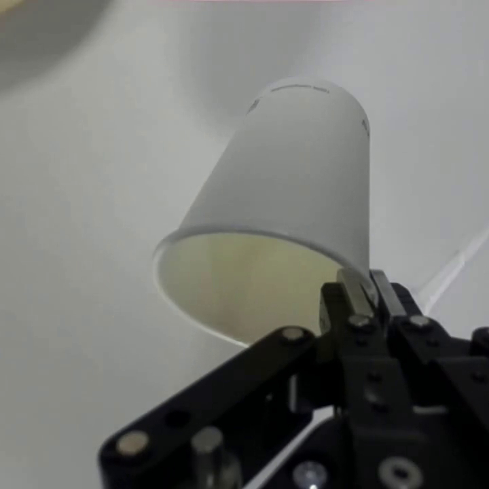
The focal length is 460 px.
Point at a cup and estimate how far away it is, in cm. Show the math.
Location: (248, 286)
Edge pixels: (222, 337), (367, 117)
Apparent size = √((367 - 222)² + (337 - 117)²) = 263 px
Actual size ≈ 12.1 cm
Depth = focal length · actual size / apparent size = 460 · 12.1 / 263 = 21.2 cm
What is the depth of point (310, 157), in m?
0.171
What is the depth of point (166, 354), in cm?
26.4
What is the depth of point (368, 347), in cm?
11.3
